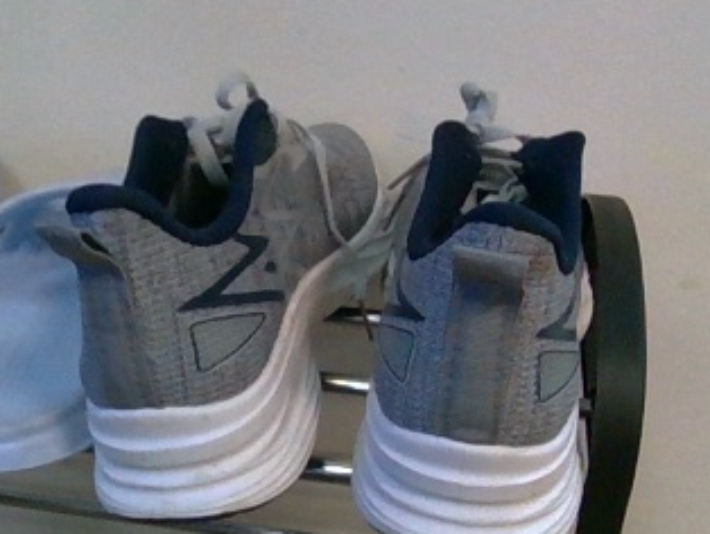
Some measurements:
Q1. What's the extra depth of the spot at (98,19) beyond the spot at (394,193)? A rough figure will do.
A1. approx. 0.09m

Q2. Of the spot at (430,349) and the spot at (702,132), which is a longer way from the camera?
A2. the spot at (702,132)

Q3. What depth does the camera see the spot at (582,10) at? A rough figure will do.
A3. approx. 0.50m

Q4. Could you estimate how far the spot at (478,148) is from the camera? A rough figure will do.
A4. approx. 0.37m

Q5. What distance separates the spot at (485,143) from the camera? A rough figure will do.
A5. approx. 0.40m

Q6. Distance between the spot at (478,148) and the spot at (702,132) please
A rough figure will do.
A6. approx. 0.20m

